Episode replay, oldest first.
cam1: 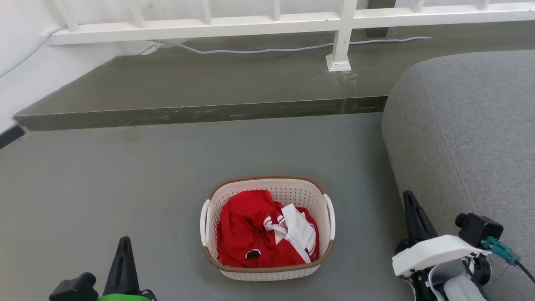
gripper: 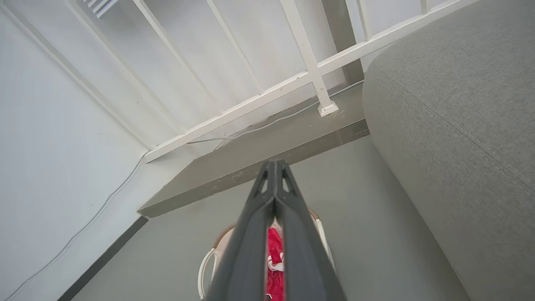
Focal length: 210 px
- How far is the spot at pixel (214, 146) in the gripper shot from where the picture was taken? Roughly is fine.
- around 115cm
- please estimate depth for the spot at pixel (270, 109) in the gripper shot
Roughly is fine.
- around 108cm
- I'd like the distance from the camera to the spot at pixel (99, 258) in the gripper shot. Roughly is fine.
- around 95cm
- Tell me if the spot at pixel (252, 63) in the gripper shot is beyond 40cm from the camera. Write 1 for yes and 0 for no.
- 1
